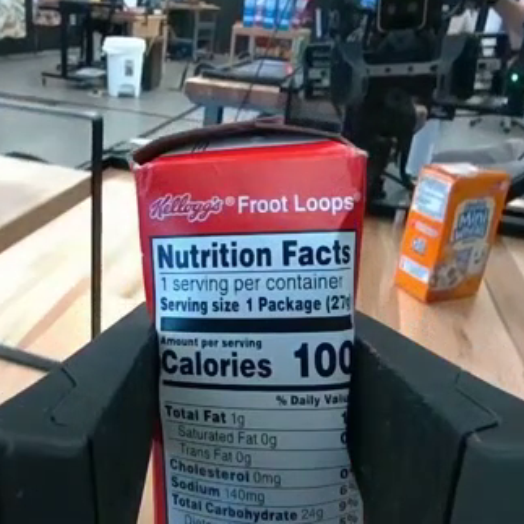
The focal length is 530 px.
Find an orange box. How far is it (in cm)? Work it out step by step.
Location: (463, 190)
Opposite edges: (430, 300), (469, 165)
Size in pixels = √((469 − 430)² + (300 − 165)²) = 141 px
Physical size ≈ 12.8 cm
Distance from the camera = focal length × physical size ÷ size in pixels = 530 × 12.8 ÷ 141 = 48.1 cm
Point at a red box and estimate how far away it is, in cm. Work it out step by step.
Location: (250, 201)
Opposite edges: (154, 324), (351, 322)
Size in pixels = √((351 − 154)² + (324 − 322)²) = 197 px
Physical size ≈ 3.3 cm
Distance from the camera = focal length × physical size ÷ size in pixels = 530 × 3.3 ÷ 197 = 8.9 cm
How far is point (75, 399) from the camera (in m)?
0.066
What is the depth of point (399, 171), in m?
0.702
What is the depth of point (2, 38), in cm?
583.8
